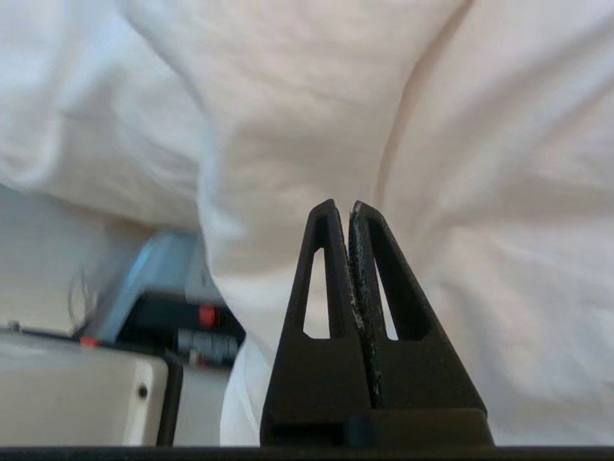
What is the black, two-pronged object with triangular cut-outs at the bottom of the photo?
The gripper's fingers
Does pixel [302, 184] appear deeper in the image than pixel [80, 387]? Write 1 for yes and 0 for no.
0
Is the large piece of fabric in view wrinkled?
Yes, it has folds and creases
How far are pixel [581, 265] and the duvet @ [520, 211] from each other? [mm]
Around 31mm, point to point.
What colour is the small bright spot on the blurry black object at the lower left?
Red
